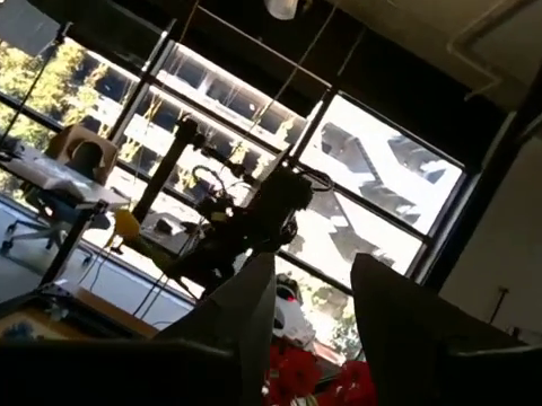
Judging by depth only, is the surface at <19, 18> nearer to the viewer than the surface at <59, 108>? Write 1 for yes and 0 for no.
1

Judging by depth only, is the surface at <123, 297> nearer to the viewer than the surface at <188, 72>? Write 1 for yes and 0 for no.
1

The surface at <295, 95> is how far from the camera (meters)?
~3.47 m.

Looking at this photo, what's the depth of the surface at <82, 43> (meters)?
~3.43 m.

